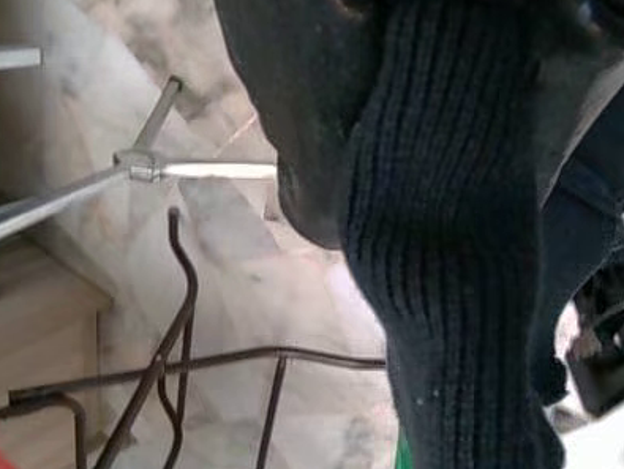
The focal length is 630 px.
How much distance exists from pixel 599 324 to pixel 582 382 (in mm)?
29

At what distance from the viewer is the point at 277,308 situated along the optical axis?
1251 millimetres

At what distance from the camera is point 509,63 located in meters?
0.056

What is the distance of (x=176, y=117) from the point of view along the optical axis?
4.072 ft

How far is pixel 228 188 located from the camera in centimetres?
122.1

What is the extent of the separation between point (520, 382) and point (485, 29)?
1.30 inches

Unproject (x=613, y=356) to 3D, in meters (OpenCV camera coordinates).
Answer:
(0.140, 0.056, 0.273)

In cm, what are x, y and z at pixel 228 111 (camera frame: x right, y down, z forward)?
(-14.7, -22.0, 115.9)

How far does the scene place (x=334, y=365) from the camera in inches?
43.70

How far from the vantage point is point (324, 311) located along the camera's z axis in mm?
1182

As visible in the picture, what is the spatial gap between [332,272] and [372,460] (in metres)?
0.411

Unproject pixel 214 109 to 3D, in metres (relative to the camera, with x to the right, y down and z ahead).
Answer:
(-0.175, -0.226, 1.178)

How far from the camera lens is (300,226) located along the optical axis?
0.087 m

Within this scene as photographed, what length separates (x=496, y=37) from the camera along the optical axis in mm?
56

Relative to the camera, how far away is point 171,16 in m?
1.167
